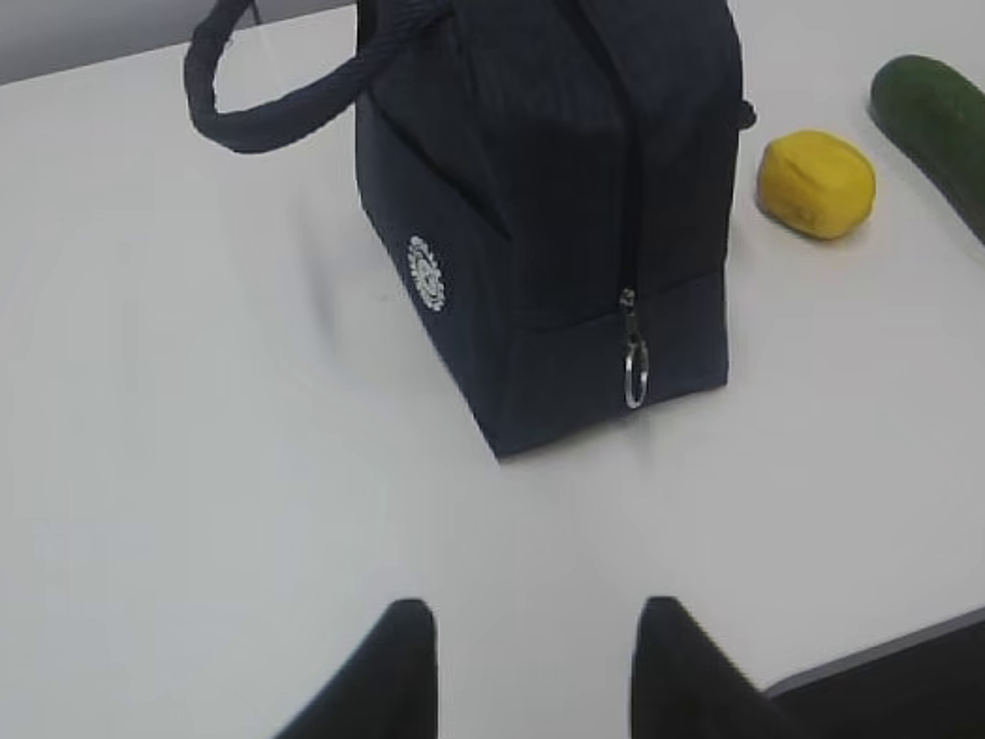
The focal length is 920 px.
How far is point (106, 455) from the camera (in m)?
0.473
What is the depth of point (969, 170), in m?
0.520
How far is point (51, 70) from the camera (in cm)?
70.4
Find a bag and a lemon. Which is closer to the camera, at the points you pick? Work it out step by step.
Bag: at (553, 209), depth ~ 35.2 cm
Lemon: at (816, 183), depth ~ 51.1 cm
Depths: 35.2 < 51.1
Closer to the camera: bag
